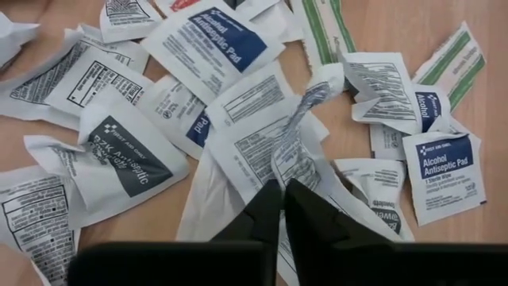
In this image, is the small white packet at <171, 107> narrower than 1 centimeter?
No.
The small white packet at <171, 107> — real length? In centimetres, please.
~3.5 centimeters.
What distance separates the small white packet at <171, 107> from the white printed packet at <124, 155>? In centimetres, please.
~3.0 centimeters.
